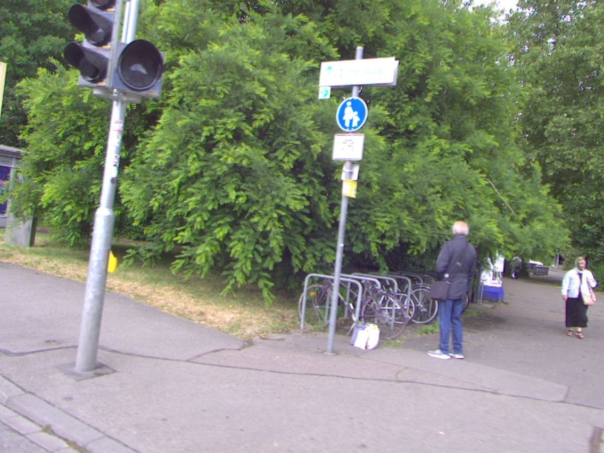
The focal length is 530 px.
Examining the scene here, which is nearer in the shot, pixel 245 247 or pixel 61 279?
pixel 245 247

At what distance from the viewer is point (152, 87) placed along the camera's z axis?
4.40 meters

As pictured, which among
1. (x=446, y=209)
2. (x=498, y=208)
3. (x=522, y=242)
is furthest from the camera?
(x=498, y=208)

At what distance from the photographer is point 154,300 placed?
802 centimetres

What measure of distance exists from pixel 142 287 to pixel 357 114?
4611 mm

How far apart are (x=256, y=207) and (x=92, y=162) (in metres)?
4.18

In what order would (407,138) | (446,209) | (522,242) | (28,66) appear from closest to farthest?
(446,209) → (522,242) → (407,138) → (28,66)

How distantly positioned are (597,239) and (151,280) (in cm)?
2220

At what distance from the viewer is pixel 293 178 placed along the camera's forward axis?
8.24 m

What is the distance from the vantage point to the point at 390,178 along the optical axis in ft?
30.3

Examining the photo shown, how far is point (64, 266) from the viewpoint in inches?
396

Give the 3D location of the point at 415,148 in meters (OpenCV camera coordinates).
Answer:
(2.39, -1.57, 11.03)

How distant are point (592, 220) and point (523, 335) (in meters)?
18.6

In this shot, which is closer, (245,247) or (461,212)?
(245,247)

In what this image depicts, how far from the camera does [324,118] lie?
28.4 feet

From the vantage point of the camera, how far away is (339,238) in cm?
890

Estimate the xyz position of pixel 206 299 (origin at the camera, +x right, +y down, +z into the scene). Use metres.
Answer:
(-1.53, 1.12, 8.43)

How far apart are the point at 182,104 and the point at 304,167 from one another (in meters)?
2.68

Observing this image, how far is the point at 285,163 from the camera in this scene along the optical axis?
26.7ft

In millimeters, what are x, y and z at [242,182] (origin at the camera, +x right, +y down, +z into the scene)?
(-880, -627, 7888)

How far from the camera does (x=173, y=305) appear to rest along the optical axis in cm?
790

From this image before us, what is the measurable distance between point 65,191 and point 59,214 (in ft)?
3.15

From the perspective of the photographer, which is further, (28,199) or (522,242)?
(28,199)
